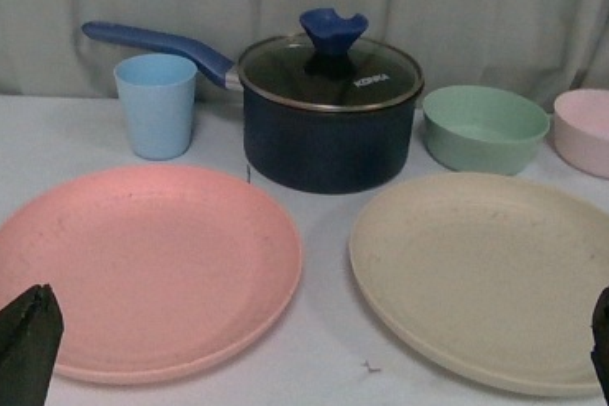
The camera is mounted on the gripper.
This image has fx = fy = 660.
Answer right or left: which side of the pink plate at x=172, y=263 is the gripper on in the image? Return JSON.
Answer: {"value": "right"}
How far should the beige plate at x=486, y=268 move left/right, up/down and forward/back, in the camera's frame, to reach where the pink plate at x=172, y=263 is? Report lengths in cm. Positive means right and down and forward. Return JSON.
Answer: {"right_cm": -23.6, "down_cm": -0.3, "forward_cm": 0.6}
